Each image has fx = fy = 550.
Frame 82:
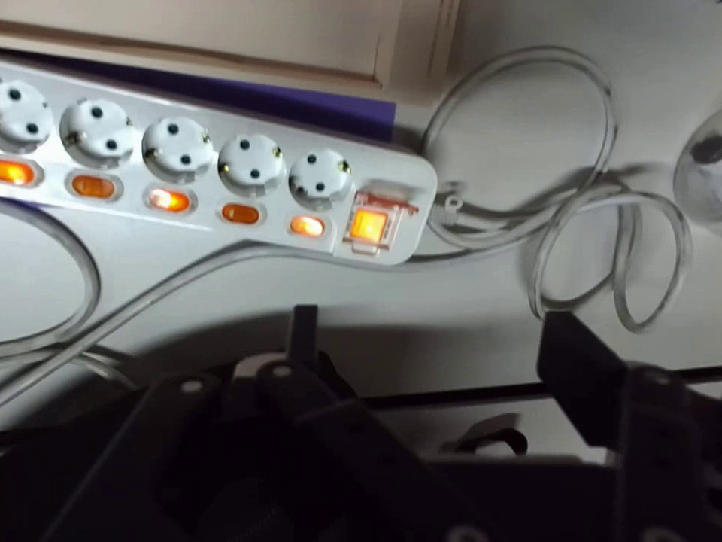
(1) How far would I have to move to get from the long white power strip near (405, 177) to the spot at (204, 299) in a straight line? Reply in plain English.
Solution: They're about 16.6 cm apart.
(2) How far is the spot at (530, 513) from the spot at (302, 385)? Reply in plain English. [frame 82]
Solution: Around 5.0 cm.
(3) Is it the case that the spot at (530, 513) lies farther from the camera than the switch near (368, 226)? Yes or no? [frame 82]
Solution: no
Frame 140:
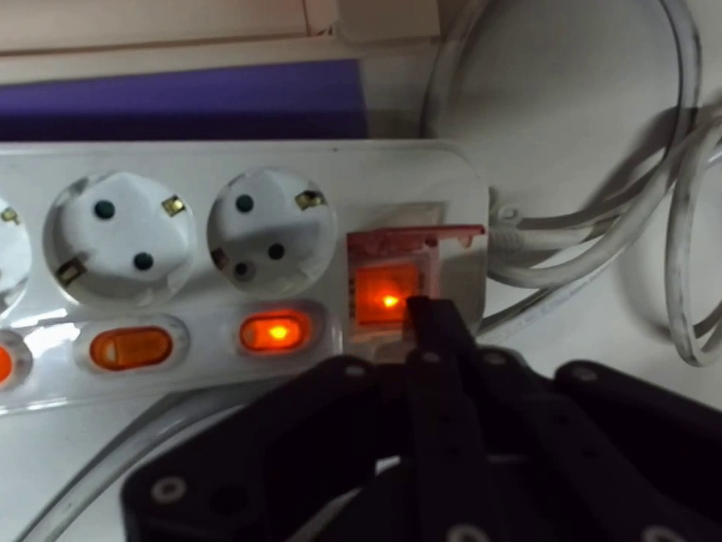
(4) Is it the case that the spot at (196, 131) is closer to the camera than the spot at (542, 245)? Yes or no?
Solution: yes
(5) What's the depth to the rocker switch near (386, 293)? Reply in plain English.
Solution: Estimated at 18.4 cm.
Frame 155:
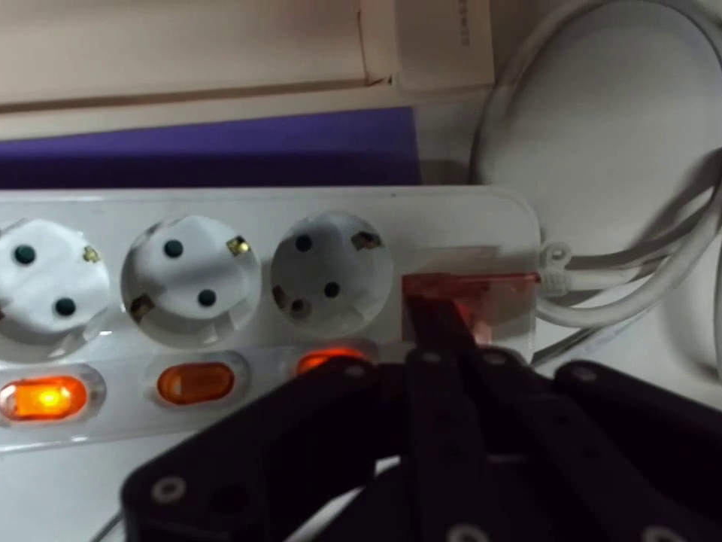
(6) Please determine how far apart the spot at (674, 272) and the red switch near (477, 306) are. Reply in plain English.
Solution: The distance is about 10.5 cm.
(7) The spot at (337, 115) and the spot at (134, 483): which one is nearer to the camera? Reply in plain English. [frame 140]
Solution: The spot at (134, 483).
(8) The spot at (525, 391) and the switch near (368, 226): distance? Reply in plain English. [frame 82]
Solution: Estimated: 24.7 cm.
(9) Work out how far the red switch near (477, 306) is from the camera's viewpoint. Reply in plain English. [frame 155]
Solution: About 18.7 cm from the camera.
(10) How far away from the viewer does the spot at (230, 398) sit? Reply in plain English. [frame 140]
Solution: 19.0 cm from the camera.
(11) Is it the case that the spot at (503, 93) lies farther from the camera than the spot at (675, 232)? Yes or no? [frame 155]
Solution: no
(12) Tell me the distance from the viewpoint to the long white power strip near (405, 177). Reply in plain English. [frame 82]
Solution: Its depth is about 34.4 cm.
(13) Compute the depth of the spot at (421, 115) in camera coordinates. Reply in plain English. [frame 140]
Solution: Its depth is about 22.1 cm.
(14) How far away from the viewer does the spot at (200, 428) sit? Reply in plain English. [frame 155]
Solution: Around 16.8 cm.
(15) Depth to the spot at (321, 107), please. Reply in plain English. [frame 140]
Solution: Estimated at 20.4 cm.
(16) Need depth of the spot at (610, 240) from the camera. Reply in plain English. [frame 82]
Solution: The depth is 45.2 cm.
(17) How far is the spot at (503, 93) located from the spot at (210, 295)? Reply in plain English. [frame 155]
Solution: It's about 13.9 cm.
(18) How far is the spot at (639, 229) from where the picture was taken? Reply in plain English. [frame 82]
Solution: I'd estimate 44.4 cm.
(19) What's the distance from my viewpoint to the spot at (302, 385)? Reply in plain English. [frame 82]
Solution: Looks like 11.6 cm.
